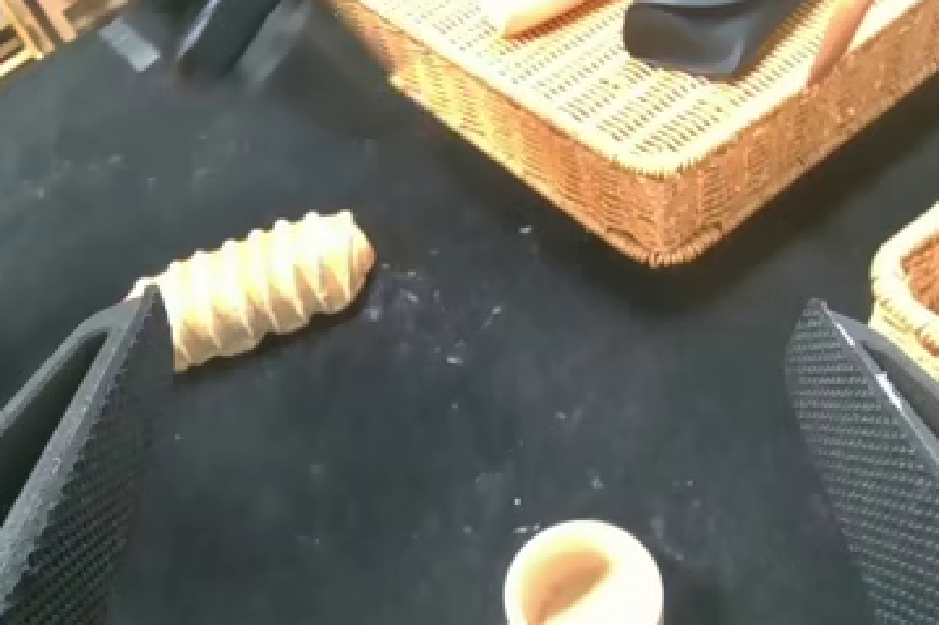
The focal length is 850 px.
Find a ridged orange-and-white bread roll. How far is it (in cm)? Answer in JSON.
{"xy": [244, 291], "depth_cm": 44.9}
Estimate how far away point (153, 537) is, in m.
0.413
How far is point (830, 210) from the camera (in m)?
0.421
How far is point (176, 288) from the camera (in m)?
0.458
